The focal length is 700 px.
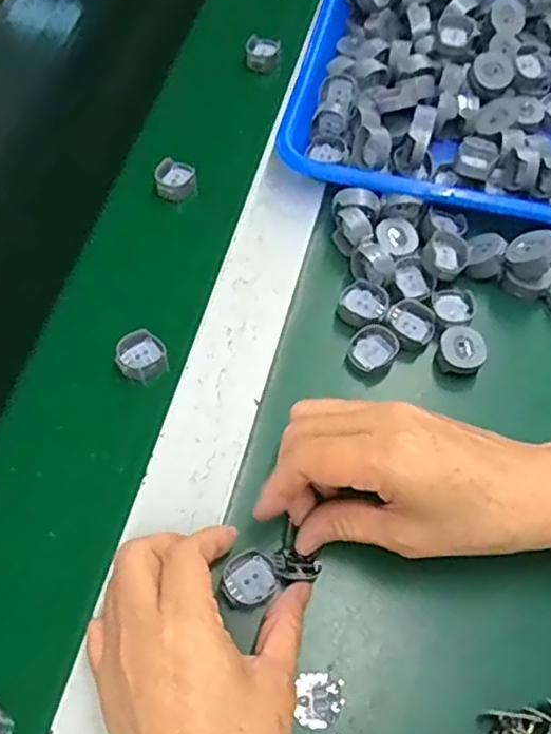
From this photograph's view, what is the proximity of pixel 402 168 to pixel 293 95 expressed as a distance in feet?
0.289

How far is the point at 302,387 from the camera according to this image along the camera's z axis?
407mm

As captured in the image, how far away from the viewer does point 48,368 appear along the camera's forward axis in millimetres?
419

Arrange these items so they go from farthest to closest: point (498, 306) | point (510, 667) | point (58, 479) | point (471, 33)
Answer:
1. point (471, 33)
2. point (498, 306)
3. point (58, 479)
4. point (510, 667)

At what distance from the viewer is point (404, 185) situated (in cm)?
44.9

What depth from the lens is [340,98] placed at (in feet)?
1.576

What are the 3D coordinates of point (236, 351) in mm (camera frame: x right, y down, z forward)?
(-23, -9, 414)

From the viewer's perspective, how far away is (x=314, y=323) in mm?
430

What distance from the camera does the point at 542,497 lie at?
302 mm

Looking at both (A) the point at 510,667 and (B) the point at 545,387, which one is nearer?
(A) the point at 510,667

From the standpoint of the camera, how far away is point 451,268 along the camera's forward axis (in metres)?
0.428

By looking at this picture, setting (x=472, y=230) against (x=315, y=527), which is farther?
(x=472, y=230)

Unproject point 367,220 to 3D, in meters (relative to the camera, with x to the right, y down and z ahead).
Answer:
(0.056, -0.089, 0.436)

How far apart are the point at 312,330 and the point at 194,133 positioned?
188 mm

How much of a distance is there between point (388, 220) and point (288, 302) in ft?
0.269

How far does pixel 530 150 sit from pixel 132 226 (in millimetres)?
261

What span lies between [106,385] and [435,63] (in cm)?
31.6

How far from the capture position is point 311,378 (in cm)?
41.1

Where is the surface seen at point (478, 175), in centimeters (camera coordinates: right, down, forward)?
(12.5, -11.7, 44.6)

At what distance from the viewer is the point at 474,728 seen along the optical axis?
0.316 m

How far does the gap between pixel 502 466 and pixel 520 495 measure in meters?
0.014

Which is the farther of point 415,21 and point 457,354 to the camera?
point 415,21

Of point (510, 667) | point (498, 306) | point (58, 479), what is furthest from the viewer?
point (498, 306)
